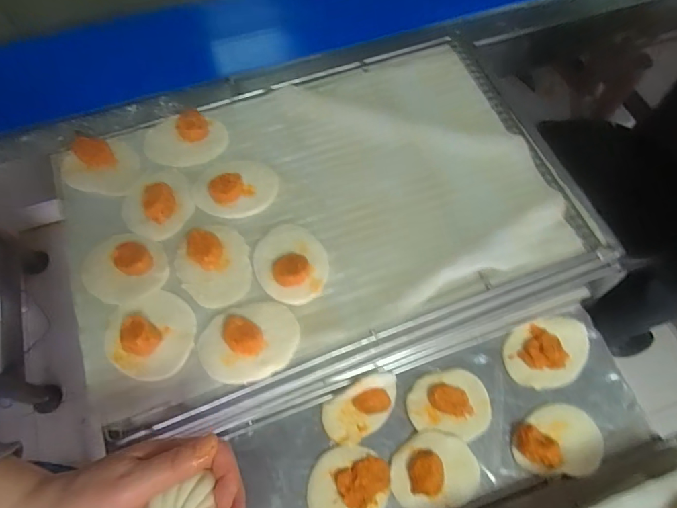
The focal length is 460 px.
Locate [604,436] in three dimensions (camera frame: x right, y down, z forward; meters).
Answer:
(0.321, 0.219, 0.556)

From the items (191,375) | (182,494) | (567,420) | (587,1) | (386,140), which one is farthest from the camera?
(587,1)

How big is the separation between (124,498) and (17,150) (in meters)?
0.614

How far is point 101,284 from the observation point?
53.9 cm

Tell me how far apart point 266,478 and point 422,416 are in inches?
7.85

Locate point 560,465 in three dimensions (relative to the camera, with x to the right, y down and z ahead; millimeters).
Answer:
(253, 241, 527)

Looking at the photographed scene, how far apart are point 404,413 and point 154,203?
0.401m

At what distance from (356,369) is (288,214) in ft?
0.681

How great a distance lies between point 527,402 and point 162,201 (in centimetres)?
51.7

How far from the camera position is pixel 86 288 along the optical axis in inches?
21.10

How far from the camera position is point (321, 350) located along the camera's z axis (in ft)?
1.686

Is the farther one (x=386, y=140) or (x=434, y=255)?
(x=386, y=140)

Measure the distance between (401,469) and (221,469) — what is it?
0.283 metres

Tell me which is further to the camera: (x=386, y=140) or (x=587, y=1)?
(x=587, y=1)

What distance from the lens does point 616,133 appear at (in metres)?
0.896

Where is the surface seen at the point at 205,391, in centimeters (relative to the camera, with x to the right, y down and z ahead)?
(-14.2, 14.7, 49.5)

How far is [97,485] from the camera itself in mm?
289

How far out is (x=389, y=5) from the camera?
932mm

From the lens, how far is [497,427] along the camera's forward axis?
57.3 cm

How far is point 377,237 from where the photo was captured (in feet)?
1.881

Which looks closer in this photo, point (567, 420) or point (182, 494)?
point (182, 494)

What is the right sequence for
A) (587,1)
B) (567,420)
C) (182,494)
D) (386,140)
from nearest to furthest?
(182,494) < (567,420) < (386,140) < (587,1)

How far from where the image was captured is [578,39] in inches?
33.43
